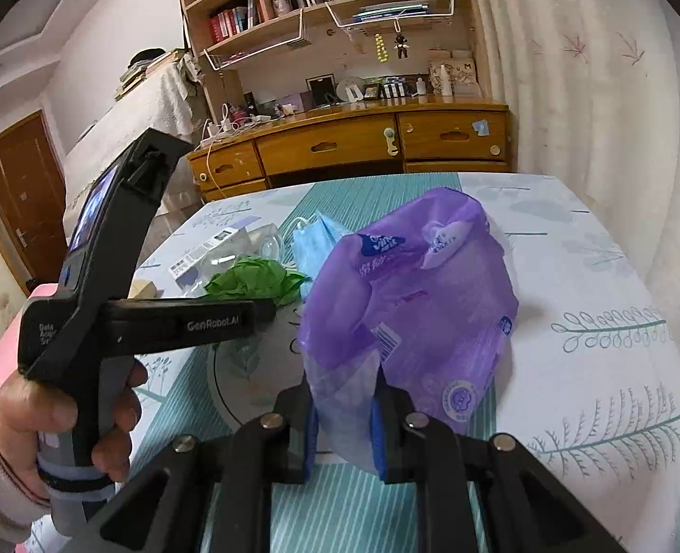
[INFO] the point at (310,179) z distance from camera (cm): 97.6
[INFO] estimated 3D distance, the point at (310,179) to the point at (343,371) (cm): 96.2
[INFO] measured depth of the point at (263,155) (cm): 94.8
